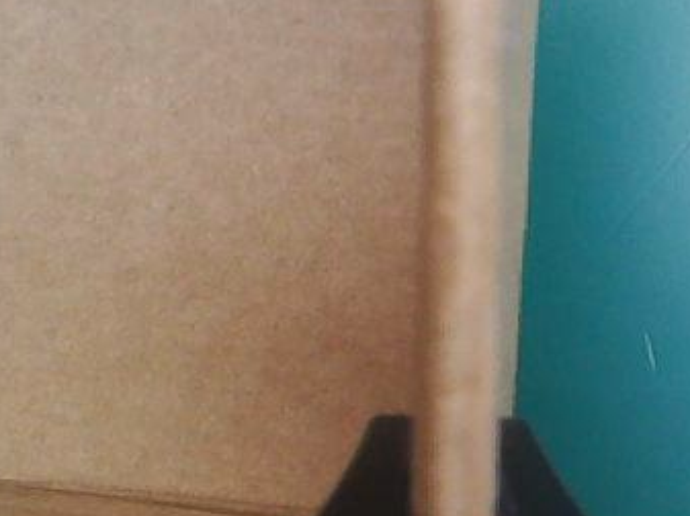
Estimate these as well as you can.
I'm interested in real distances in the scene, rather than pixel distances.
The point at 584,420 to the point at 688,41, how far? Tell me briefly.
approx 0.108 metres
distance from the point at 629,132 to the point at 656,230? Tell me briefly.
Roughly 0.028 metres in a straight line.
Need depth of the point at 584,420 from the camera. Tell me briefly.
About 0.276 metres.
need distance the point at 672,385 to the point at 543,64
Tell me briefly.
They're about 0.096 metres apart.
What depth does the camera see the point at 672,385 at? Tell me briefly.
I'd estimate 0.268 metres.
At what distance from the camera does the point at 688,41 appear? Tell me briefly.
Looks like 0.266 metres.
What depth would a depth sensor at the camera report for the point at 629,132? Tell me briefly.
0.272 metres.
